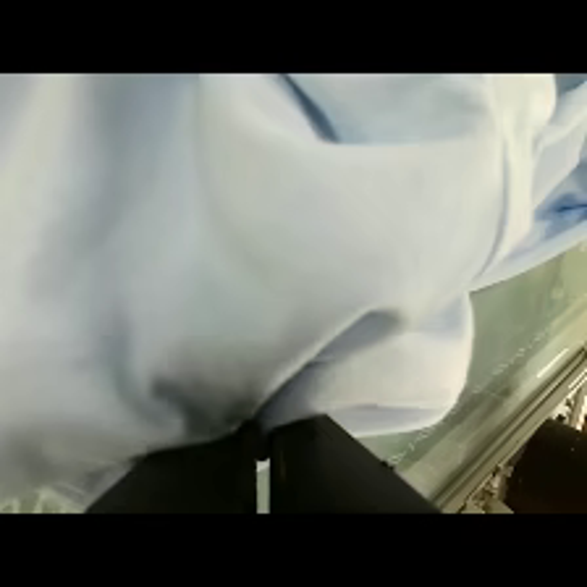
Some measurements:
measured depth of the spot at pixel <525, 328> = 462 millimetres.
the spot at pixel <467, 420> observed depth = 438 millimetres.
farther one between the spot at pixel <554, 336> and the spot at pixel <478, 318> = The spot at pixel <554, 336>.
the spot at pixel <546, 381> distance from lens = 553 millimetres.
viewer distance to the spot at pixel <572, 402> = 609 millimetres.
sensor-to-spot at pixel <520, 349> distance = 471 millimetres.
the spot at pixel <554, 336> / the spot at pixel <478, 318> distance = 175 millimetres.
